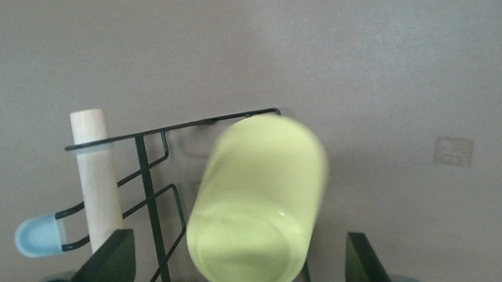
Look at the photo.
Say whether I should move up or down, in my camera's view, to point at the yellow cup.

up

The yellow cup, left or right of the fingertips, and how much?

0.5 cm right

